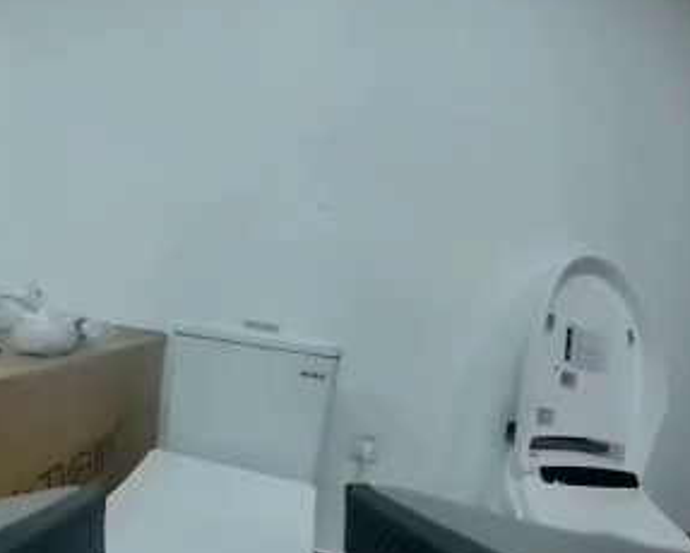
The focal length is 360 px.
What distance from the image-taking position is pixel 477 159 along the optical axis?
3.239 feet

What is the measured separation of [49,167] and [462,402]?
140.8cm

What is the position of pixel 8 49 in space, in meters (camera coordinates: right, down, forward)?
(-1.199, -0.954, 0.892)

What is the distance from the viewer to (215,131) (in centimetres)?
92.9

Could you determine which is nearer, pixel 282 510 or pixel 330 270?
pixel 282 510

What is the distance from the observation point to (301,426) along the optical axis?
2.287ft

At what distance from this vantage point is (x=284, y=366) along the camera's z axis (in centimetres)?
70.0

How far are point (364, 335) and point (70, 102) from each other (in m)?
1.163

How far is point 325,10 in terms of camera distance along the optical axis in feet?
3.231

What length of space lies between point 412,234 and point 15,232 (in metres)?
1.213

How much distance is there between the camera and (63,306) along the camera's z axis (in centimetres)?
85.3

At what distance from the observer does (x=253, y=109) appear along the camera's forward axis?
3.091ft

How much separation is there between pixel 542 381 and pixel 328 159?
752 millimetres

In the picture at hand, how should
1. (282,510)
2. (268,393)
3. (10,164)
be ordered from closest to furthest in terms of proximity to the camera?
(282,510)
(268,393)
(10,164)

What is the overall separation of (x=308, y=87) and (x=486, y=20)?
60.4 cm

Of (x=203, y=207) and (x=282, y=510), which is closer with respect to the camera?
(x=282, y=510)

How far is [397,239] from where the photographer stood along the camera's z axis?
37.48 inches

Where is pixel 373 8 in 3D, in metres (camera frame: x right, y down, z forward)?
(0.129, -0.792, 0.998)

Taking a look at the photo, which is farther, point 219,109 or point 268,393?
point 219,109

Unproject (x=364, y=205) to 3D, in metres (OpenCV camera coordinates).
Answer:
(0.052, -0.180, 0.950)

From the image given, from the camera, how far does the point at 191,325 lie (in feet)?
2.275

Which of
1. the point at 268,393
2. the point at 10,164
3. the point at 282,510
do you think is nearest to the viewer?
the point at 282,510

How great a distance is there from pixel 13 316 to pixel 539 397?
127.1 centimetres
